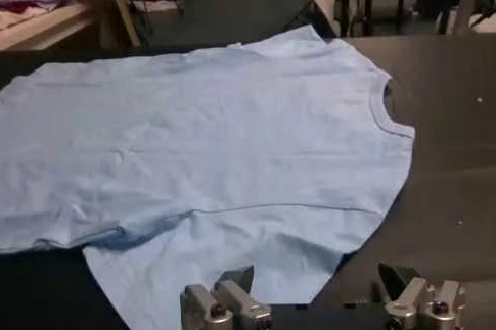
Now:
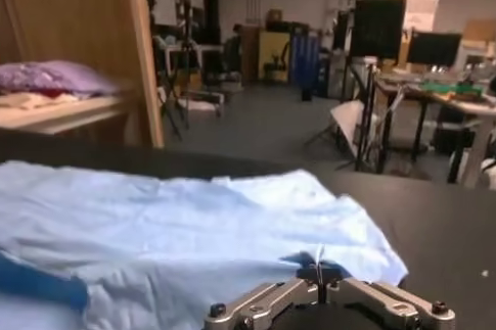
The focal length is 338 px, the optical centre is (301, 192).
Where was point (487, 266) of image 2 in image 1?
[482, 95]
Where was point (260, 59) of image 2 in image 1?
out of view
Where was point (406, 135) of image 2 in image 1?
[388, 2]
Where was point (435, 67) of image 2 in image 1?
out of view
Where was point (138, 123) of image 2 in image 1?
[114, 30]
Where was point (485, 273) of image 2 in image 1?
[480, 99]
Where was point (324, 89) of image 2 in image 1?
out of view
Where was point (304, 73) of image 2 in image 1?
out of view
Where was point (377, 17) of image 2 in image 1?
out of view
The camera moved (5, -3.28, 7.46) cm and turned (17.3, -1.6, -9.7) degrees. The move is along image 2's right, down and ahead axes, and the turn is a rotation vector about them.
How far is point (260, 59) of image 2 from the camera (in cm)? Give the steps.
Match in image 1: out of view, so can't triangulate
Depth ≈ 653.7 cm
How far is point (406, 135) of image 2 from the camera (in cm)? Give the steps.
Match in image 1: (388, 2)
Lens distortion: small
Corrected for the turn = (388, 2) rotated by (-17.3, 1.6, 9.7) degrees = (408, 134)
Parallax in x = 408 - 406 = 2 px, too small to triangulate
Depth ≈ 371.6 cm
